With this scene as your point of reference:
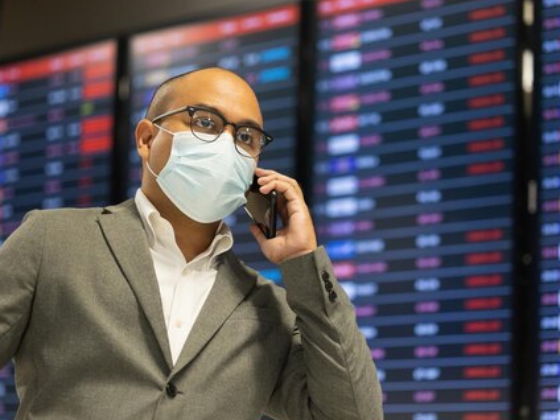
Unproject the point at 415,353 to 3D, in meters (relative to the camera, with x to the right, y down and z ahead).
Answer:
(0.46, 0.49, 3.91)

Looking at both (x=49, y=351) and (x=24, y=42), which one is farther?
(x=24, y=42)

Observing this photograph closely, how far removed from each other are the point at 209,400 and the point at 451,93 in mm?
2043

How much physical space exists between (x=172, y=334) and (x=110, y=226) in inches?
10.6

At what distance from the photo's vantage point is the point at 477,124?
12.9ft

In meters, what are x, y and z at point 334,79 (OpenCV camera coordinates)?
(0.21, -0.49, 4.31)

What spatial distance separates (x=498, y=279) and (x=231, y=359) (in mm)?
1637

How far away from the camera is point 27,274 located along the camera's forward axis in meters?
2.26

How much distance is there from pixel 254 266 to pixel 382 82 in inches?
33.1

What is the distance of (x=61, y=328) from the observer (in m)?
2.25

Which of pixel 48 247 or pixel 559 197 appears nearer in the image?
pixel 48 247

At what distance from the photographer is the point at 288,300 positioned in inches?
93.9

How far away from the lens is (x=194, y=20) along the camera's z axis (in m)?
4.71

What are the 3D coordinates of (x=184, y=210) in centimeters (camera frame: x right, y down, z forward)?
(-21, 0, 246)

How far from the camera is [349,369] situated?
7.62 ft

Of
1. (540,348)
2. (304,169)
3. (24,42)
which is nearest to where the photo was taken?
(540,348)

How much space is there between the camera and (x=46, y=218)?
7.75 ft

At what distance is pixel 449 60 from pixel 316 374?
1988mm

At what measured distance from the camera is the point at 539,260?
369cm

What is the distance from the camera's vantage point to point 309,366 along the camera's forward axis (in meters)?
2.36

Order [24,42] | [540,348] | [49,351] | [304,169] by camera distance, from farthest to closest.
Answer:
[24,42], [304,169], [540,348], [49,351]

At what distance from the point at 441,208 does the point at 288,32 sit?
1.00 m
